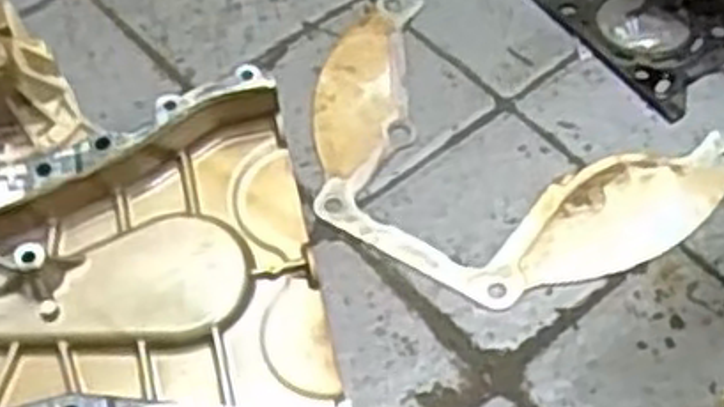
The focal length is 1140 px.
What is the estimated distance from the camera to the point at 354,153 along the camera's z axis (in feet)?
2.437

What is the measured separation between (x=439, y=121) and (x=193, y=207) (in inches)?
6.80

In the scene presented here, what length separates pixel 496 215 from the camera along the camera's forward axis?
0.709m

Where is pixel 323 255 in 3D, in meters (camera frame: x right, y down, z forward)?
(-0.023, 0.032, 0.692)

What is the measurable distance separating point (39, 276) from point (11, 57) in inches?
4.67

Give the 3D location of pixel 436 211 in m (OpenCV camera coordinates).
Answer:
(0.047, 0.005, 0.711)

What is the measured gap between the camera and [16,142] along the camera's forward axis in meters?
0.665

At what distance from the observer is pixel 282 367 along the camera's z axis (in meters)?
0.640

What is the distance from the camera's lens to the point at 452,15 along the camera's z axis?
0.802 meters

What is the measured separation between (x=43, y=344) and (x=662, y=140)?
1.306ft

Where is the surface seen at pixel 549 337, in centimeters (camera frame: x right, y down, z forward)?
(11.0, 7.8, 65.7)

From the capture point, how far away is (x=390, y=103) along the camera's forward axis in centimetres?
76.6

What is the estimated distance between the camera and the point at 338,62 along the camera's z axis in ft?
2.571

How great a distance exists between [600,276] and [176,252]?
24.9 centimetres

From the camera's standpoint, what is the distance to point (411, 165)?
73.2 cm

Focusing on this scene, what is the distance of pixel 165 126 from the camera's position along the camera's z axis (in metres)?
0.673

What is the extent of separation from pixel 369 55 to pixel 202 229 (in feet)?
0.639

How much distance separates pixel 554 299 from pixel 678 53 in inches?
8.27
